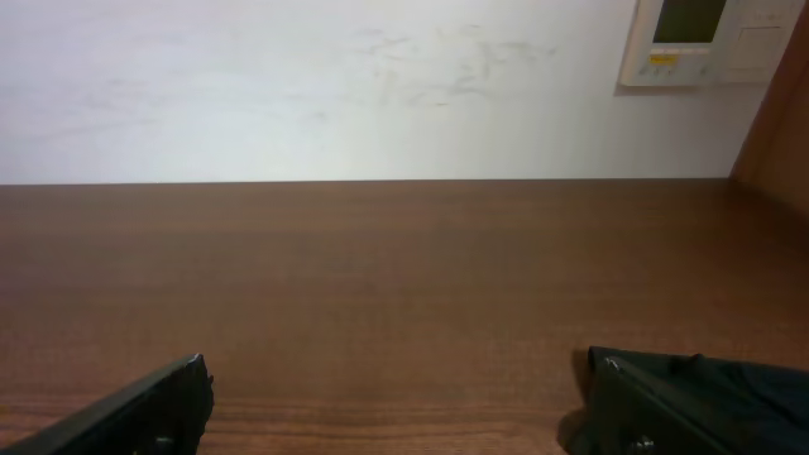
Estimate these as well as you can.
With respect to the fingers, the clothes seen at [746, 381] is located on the right.
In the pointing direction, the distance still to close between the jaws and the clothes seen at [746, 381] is 6 in.
